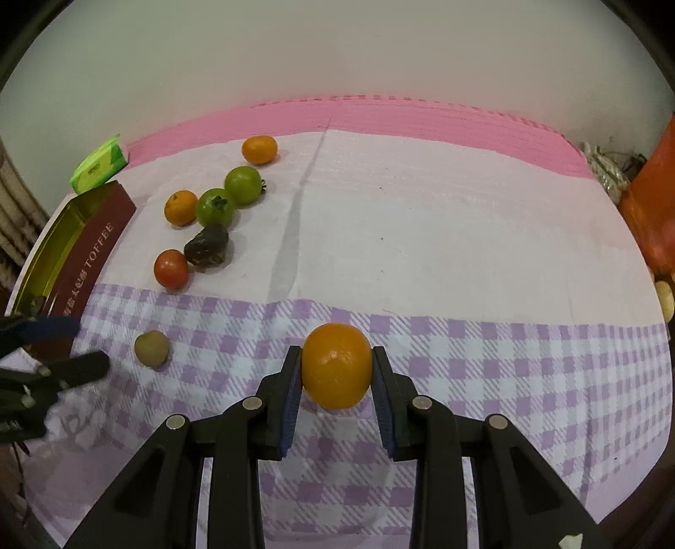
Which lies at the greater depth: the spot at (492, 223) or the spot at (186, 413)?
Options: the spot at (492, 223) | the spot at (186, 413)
the spot at (492, 223)

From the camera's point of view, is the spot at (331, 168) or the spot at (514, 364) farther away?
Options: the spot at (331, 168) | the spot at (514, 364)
the spot at (331, 168)

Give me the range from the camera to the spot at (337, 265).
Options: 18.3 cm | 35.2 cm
18.3 cm

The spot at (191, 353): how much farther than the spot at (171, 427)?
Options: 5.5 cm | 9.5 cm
9.5 cm

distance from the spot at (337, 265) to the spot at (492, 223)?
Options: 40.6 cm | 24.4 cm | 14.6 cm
14.6 cm

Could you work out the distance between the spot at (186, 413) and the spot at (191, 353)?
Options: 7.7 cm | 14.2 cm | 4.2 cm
4.2 cm

